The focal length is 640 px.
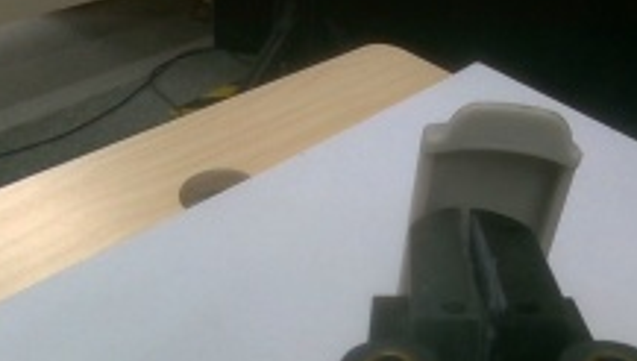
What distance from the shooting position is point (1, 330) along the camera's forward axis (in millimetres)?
296

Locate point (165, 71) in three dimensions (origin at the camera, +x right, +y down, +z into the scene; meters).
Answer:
(-0.396, -0.285, 1.783)

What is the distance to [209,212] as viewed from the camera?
1.198 ft

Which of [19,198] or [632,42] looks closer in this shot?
[19,198]

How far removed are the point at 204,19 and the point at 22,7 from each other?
63.1 centimetres

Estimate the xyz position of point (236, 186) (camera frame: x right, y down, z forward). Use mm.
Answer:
(-47, 4, 385)

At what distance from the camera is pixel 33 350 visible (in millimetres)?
288

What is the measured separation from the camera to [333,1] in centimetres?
135.9

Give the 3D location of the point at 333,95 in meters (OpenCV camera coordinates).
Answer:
(0.013, -0.067, 0.517)

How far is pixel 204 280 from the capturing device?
32.6 cm

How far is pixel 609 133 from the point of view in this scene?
1.508ft

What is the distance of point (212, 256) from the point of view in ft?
1.113

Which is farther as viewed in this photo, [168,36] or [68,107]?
[168,36]

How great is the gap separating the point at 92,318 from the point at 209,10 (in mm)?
1870

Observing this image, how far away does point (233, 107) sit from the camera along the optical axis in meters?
0.494

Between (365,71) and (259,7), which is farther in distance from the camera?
(259,7)

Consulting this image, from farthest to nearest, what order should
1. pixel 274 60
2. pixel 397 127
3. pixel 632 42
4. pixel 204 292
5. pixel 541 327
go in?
pixel 274 60 → pixel 632 42 → pixel 397 127 → pixel 204 292 → pixel 541 327

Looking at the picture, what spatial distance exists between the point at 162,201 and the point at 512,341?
1.149 ft

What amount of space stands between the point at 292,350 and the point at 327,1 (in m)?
1.161

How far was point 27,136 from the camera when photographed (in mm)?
1534

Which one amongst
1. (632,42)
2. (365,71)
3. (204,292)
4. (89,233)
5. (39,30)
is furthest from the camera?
(39,30)

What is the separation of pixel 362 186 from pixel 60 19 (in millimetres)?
1800
